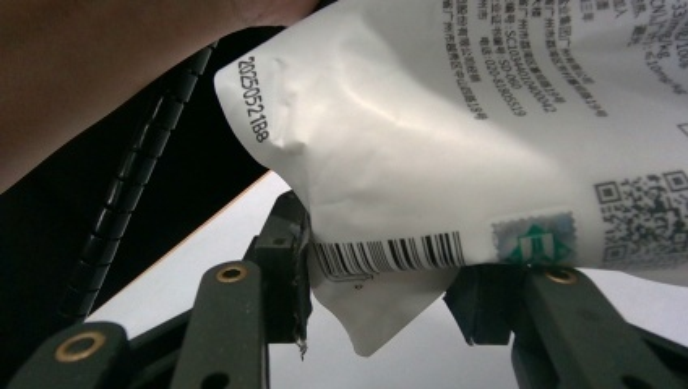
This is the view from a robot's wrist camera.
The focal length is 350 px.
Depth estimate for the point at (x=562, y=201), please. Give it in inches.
2.6 inches
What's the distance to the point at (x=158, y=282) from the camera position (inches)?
14.1 inches
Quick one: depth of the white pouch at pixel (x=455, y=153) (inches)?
2.8 inches
